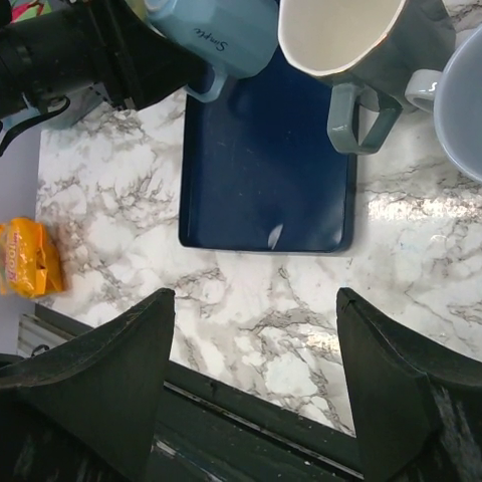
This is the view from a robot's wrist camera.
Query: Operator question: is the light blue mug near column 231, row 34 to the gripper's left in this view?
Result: yes
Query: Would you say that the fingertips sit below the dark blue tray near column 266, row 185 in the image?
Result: yes
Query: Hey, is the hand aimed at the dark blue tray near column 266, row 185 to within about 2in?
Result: no
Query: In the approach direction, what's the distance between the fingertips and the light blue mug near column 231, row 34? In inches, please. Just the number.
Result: 11.7
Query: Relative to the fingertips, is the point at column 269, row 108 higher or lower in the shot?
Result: higher
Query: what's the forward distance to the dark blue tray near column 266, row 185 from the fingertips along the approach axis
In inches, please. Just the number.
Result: 8.1
